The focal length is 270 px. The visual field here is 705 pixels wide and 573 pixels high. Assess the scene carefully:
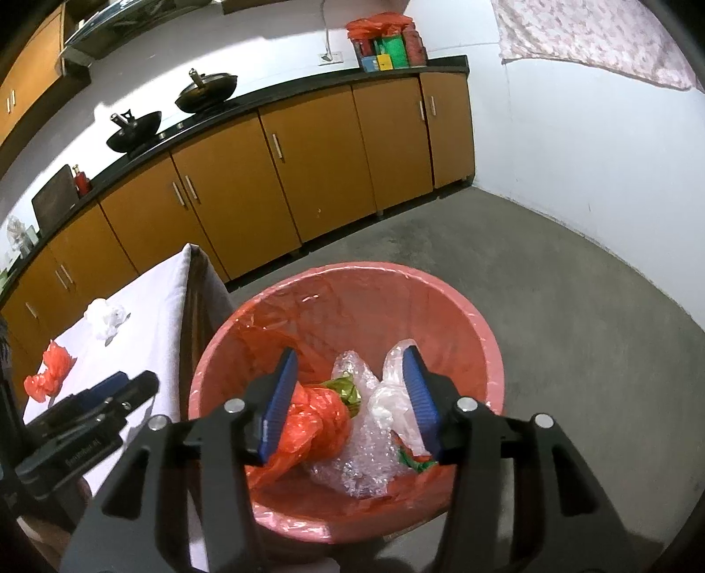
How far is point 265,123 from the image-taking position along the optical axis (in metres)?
0.888

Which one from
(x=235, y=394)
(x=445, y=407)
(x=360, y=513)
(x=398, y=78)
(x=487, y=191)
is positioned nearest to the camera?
(x=445, y=407)

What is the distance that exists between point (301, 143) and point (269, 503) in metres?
1.148

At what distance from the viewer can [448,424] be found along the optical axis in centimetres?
7.1

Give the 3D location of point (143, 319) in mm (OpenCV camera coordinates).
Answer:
(-318, 48, 325)

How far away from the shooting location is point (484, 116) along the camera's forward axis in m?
1.162

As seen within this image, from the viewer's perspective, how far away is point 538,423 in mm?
62

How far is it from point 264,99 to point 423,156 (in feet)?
2.770

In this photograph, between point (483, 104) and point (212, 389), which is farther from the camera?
point (483, 104)

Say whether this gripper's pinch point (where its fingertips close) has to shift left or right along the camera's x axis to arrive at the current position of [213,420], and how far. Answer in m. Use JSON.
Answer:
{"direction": "left", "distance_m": 0.042}

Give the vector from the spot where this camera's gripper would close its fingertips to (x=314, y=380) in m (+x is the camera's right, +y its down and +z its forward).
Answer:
(-0.053, 0.095, 0.241)

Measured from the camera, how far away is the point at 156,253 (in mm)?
943

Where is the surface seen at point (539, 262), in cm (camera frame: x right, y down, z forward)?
(77.9, -10.6, 91.5)

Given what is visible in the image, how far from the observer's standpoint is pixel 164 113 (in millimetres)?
1006

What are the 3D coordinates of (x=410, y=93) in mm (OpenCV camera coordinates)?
(289, -941, 1044)

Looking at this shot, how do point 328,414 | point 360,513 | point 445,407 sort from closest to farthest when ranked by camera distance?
point 445,407 < point 360,513 < point 328,414

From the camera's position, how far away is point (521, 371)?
0.619m

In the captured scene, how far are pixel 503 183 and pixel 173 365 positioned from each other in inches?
65.60

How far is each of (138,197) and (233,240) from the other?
47.9cm

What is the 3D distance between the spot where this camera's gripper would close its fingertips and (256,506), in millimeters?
128

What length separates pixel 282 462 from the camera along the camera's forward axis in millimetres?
172

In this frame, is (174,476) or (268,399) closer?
(174,476)

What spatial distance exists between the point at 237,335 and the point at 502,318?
0.793 m

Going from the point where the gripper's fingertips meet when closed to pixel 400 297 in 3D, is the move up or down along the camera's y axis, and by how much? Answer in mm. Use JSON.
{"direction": "up", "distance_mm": 26}

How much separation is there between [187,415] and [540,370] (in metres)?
0.804

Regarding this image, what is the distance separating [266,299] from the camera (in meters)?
0.302
